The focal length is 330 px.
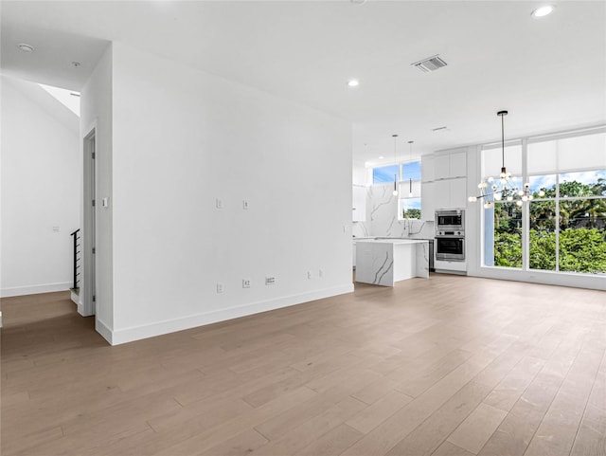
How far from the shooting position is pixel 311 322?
4.09 metres

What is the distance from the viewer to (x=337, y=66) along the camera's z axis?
3.94 meters

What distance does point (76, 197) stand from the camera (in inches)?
246

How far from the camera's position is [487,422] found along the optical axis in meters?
2.00

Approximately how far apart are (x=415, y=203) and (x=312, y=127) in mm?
5152

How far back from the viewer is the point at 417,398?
2.29 m

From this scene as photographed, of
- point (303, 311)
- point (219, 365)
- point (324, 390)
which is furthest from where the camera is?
point (303, 311)

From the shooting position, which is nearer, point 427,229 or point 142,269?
point 142,269

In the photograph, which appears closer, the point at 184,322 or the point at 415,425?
the point at 415,425

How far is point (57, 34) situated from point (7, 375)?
3.14 metres

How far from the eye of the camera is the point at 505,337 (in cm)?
354

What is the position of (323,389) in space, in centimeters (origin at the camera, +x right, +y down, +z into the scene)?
(15, 118, 242)

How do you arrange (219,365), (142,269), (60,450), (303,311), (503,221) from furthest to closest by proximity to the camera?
(503,221)
(303,311)
(142,269)
(219,365)
(60,450)

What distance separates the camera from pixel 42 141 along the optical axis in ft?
19.3

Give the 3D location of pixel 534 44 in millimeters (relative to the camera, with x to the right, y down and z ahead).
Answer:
(2428, -1926, 3459)

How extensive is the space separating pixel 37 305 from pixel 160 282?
2783 millimetres

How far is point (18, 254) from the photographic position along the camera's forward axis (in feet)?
18.5

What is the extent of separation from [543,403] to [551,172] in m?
6.19

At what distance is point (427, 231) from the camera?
29.1ft

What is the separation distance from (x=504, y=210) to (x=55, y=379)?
840 centimetres

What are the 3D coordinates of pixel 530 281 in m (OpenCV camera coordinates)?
(4.85, 1.13, 7.02)

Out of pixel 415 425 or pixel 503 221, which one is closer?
pixel 415 425

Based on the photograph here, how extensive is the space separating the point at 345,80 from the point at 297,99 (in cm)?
90
